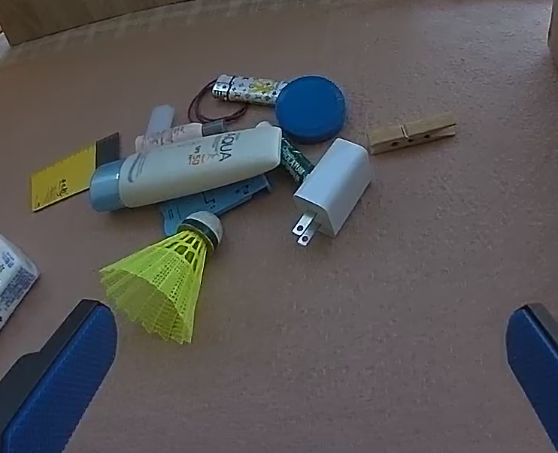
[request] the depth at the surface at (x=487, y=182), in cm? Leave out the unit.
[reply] 26.5
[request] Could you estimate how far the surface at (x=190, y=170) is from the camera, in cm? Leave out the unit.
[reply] 29.2
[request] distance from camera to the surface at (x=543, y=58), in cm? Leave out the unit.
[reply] 30.0
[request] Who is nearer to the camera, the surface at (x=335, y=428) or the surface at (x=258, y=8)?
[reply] surface at (x=335, y=428)
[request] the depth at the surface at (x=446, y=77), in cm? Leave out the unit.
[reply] 31.7
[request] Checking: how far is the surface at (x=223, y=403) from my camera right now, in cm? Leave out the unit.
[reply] 24.3
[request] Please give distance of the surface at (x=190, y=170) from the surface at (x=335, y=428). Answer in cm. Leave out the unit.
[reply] 17.7
